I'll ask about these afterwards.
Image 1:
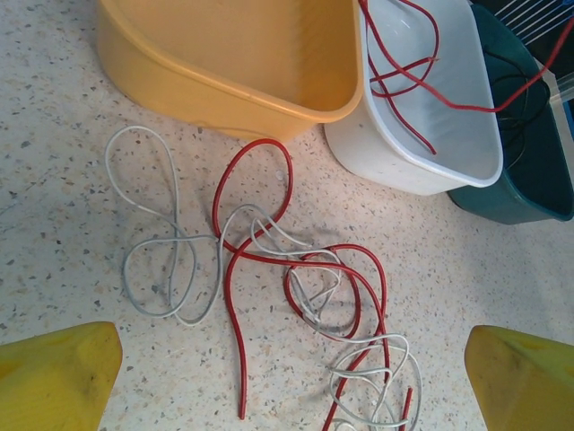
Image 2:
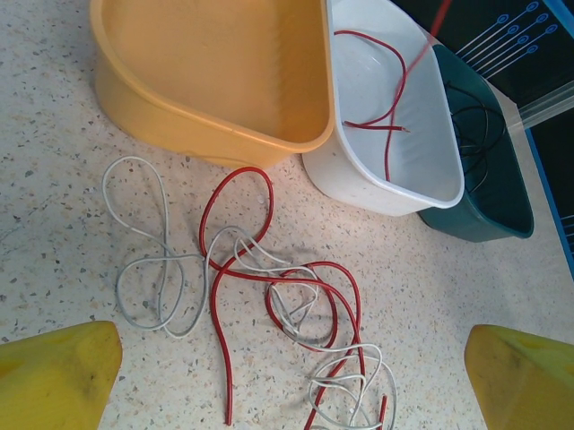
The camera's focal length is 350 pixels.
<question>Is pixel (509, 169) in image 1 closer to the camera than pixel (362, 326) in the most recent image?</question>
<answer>no</answer>
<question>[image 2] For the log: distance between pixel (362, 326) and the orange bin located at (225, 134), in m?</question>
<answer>0.195 m</answer>
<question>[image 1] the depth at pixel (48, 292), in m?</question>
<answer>0.161 m</answer>
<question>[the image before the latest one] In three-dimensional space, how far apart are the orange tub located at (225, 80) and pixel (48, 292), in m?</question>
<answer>0.129 m</answer>
